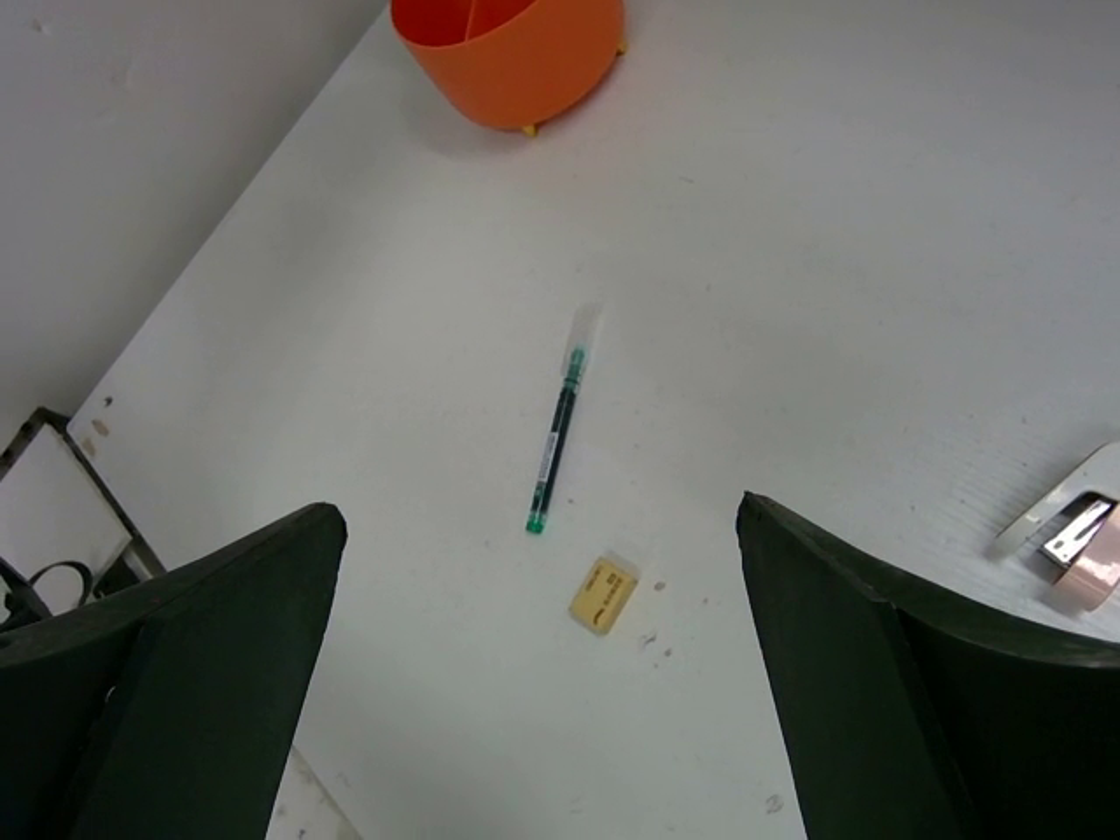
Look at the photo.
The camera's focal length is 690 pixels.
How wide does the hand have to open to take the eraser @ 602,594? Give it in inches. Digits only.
0.9
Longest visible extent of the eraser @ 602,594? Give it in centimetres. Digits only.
3.7
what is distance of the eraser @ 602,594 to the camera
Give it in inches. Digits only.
13.9
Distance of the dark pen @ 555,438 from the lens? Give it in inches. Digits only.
15.8
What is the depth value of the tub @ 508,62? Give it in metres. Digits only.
0.436
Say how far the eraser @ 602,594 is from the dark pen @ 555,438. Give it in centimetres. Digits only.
9.5
